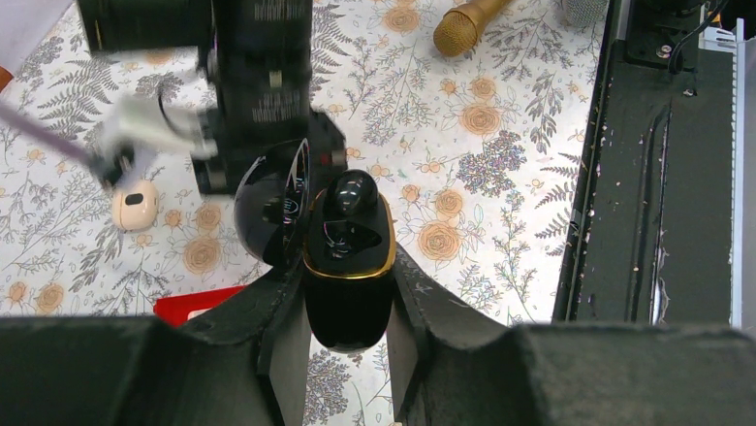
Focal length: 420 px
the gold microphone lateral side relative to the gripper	right
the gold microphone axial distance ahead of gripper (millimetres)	351
